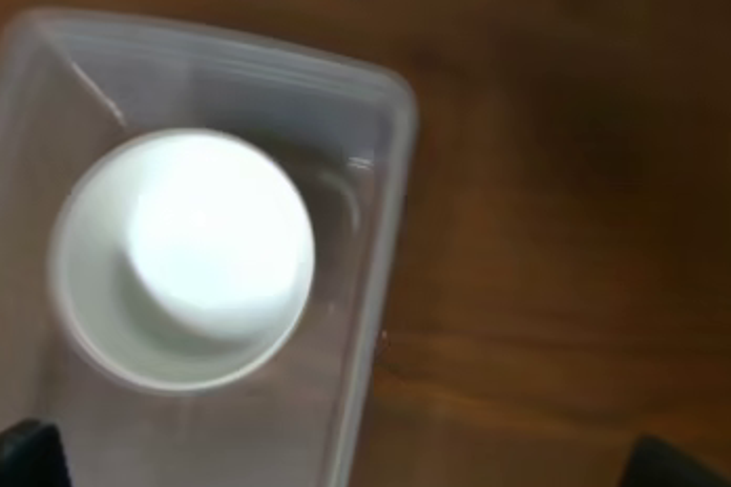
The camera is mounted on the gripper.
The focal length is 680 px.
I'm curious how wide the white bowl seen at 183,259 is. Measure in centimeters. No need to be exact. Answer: 12 cm
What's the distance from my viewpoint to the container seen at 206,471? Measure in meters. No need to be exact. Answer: 0.35 m
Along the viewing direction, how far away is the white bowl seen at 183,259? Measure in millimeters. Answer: 337 mm
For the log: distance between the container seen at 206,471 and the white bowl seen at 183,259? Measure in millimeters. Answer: 111 mm
